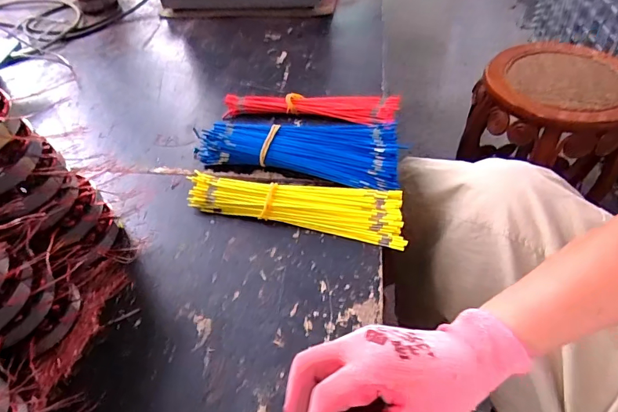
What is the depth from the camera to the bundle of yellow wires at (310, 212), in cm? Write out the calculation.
Edges: (188, 201), (402, 220)
True size across the line of sight ≈ 24.5 cm
Size in pixels = sqrt((402 - 188)^2 + (220 - 201)^2) = 215 px
Focal length ≈ 430 px
Distance = focal length * true size / size in pixels = 430 * 24.5 / 215 = 49.0 cm
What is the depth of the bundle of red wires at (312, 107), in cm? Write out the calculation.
Edges: (225, 106), (398, 110)
True size across the line of sight ≈ 24.2 cm
Size in pixels = sqrt((398 - 225)^2 + (110 - 106)^2) = 173 px
Distance = focal length * true size / size in pixels = 430 * 24.2 / 173 = 60.2 cm
